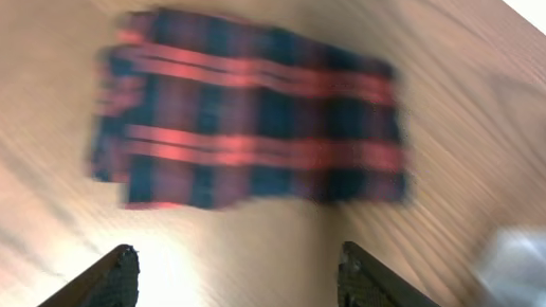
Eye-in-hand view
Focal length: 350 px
range to the plaid shirt located at (249, 111) (inches) = 14.9
lateral correction for the plaid shirt located at (249, 111) (inches) = right: 0.9
